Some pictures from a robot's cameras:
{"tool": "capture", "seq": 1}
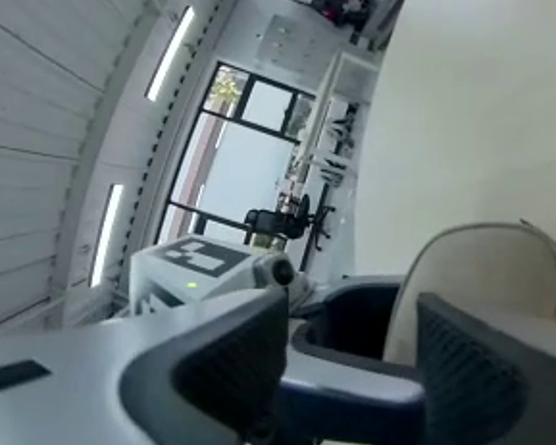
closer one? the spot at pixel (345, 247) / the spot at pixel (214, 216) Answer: the spot at pixel (345, 247)
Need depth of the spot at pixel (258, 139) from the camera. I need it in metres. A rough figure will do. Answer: about 5.0 metres
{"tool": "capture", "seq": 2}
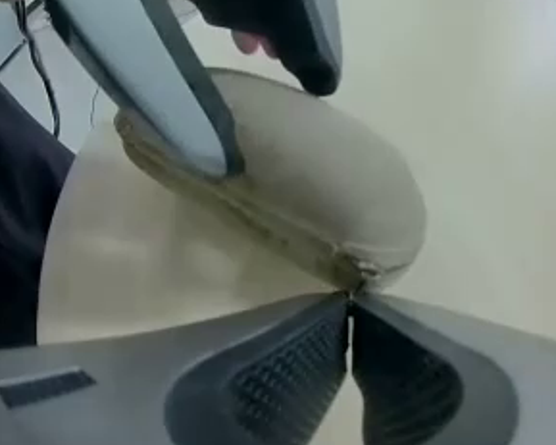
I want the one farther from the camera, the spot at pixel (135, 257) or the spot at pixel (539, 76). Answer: the spot at pixel (539, 76)
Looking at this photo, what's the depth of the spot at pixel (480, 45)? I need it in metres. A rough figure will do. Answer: about 0.2 metres
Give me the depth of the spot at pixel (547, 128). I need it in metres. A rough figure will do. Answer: about 0.2 metres
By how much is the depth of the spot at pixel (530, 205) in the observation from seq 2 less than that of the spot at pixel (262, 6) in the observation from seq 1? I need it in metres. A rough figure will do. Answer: 4.2 metres
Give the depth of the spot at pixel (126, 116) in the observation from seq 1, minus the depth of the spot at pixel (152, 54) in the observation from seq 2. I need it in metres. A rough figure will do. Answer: 3.3 metres
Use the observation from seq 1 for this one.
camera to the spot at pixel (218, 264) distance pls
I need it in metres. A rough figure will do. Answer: about 0.2 metres
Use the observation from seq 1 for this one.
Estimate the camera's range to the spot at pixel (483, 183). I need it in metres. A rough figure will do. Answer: about 0.2 metres
